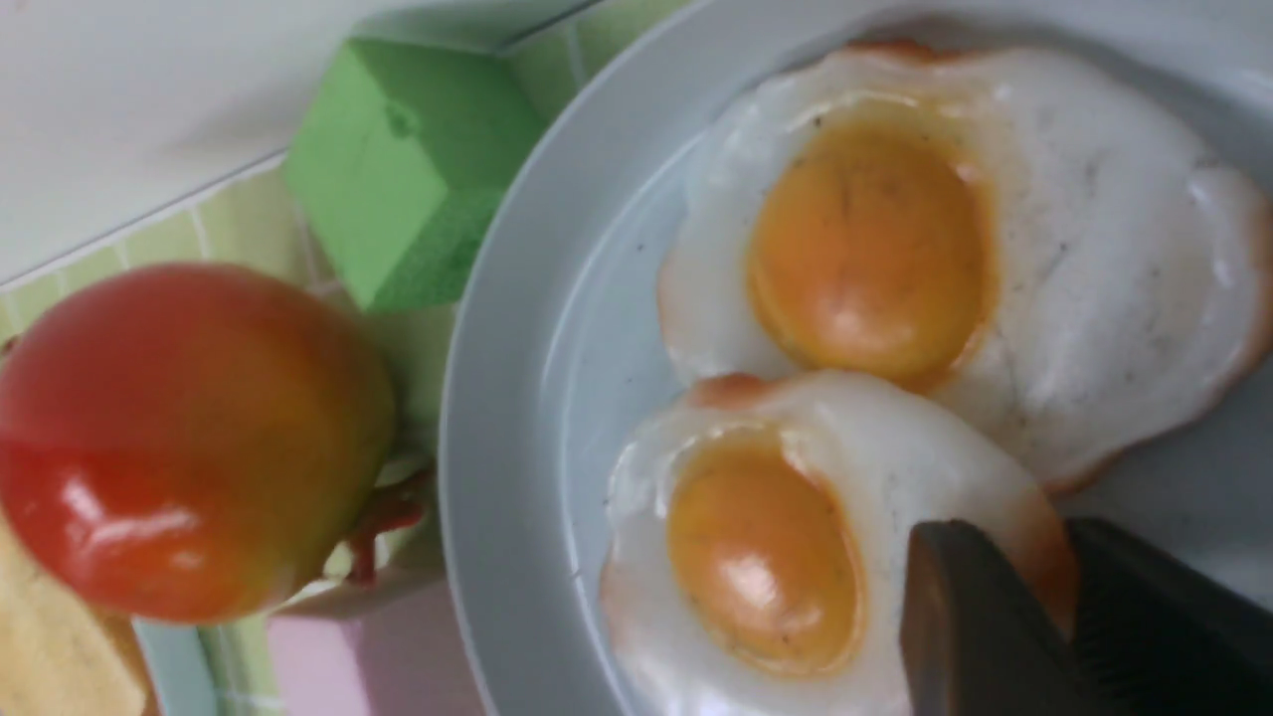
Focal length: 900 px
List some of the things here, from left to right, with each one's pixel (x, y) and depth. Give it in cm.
- bread slice: [61, 655]; 30.2 cm
- pink block: [394, 647]; 19.3 cm
- green block: [404, 157]; 15.3 cm
- light gray plate: [557, 355]; 17.8 cm

